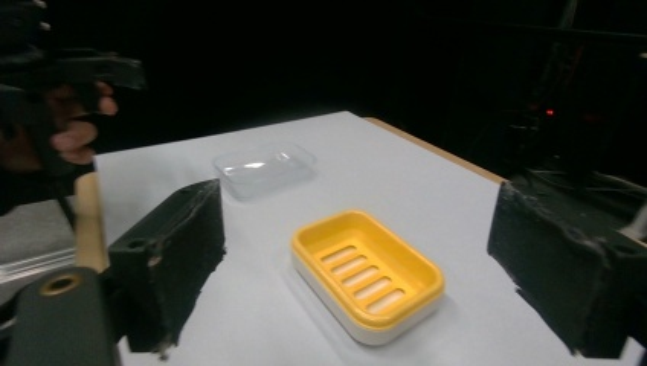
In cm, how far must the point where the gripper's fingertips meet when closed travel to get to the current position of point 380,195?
35.2

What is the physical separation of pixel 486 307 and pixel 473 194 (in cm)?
20.4

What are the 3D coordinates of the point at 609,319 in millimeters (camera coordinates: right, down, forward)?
(55, 26, 63)

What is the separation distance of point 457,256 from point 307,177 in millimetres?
233

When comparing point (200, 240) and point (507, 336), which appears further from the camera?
point (507, 336)

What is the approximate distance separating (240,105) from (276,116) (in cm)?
9.1

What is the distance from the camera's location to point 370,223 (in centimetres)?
34.6

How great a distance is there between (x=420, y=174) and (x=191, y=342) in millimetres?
384

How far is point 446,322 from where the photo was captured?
0.932ft

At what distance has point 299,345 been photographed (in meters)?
0.263

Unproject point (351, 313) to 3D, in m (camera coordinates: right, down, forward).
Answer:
(0.022, 0.099, 0.251)

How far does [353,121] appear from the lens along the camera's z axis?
710mm

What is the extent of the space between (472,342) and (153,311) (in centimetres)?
27.8

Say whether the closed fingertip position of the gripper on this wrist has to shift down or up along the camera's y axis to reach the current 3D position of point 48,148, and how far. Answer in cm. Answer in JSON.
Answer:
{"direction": "up", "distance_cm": 3.6}

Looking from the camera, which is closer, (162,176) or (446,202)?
(446,202)

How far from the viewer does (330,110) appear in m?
0.851

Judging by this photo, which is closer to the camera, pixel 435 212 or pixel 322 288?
pixel 322 288

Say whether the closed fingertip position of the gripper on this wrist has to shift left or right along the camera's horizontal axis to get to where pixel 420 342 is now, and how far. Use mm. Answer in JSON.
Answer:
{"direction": "right", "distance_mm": 70}

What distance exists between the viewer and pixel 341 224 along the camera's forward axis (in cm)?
35.4

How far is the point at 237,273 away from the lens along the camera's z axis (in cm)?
32.6

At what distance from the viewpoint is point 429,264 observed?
293mm

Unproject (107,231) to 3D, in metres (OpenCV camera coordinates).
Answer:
(-0.245, 0.055, 0.375)

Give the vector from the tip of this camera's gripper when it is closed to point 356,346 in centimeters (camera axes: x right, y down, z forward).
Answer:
(1.8, 12.4, 15.0)

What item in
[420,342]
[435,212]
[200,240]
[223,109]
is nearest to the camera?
[200,240]

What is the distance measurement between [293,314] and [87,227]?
27.6cm

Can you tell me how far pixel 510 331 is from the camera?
0.278 metres

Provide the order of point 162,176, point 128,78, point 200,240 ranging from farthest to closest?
point 162,176, point 128,78, point 200,240
